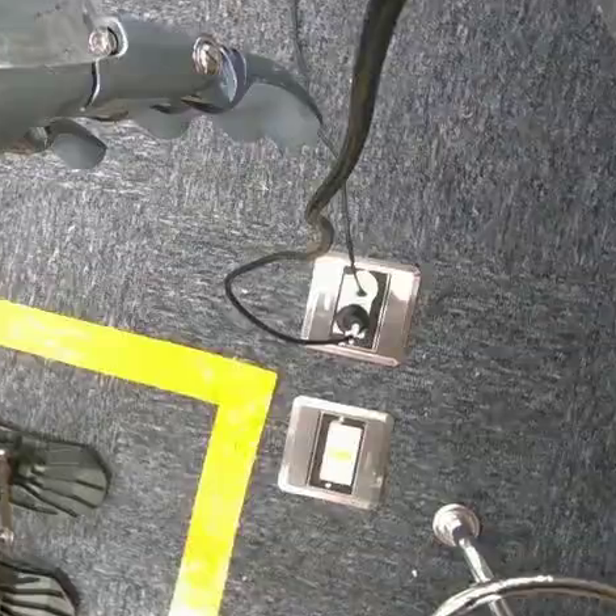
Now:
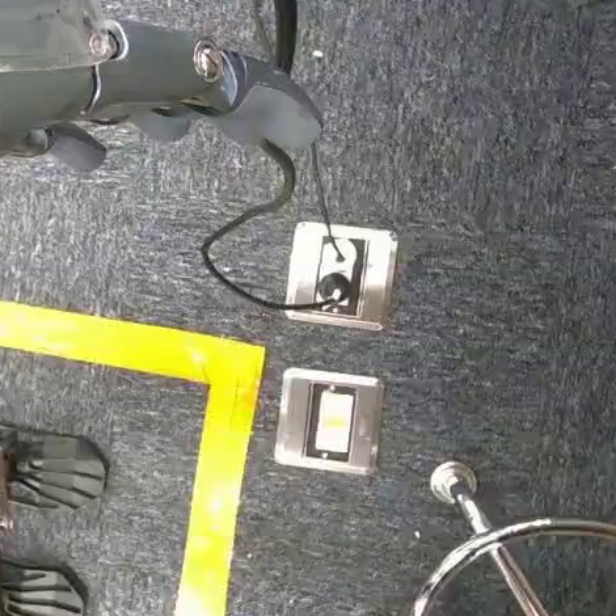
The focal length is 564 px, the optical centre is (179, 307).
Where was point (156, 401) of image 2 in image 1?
[163, 417]
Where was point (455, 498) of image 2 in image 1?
[456, 542]
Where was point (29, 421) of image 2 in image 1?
[34, 425]
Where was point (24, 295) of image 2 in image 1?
[38, 300]
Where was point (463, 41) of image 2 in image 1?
[504, 80]
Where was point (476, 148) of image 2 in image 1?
[508, 191]
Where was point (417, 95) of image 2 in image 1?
[453, 131]
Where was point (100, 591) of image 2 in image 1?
[92, 599]
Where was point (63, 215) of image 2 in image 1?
[84, 223]
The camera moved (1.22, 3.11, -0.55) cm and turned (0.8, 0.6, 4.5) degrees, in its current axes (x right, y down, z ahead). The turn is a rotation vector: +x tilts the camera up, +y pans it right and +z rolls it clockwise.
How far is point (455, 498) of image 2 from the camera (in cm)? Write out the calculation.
Match in image 1: (456, 542)
Lens distortion: small
Without the rotation = (456, 542) rotated by (-0.8, -0.6, -4.5) degrees = (468, 528)
Parallax in y = 528 - 498 = 30 px
Pixels from centre = 528 - 307 = 221 px
Depth = (focal length * move down - pixels from centre * move ahead) / parallax = (564 * 3.11 - 221 * (-0.55)) / 30 = (1754.04 - (-121.55)) / 30 = 1875.59 / 30 = 62.5 cm
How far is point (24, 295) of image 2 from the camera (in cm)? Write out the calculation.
Match in image 1: (38, 300)
Lens distortion: small
Without the rotation = (38, 300) rotated by (-0.8, -0.6, -4.5) degrees = (32, 319)
Parallax in y = 319 - 295 = 24 px
Pixels from centre = 319 - 307 = 12 px
Depth = (focal length * move down - pixels from centre * move ahead) / parallax = (564 * 3.11 - 12 * (-0.55)) / 24 = (1754.04 - (-6.6)) / 24 = 1760.64 / 24 = 73.4 cm
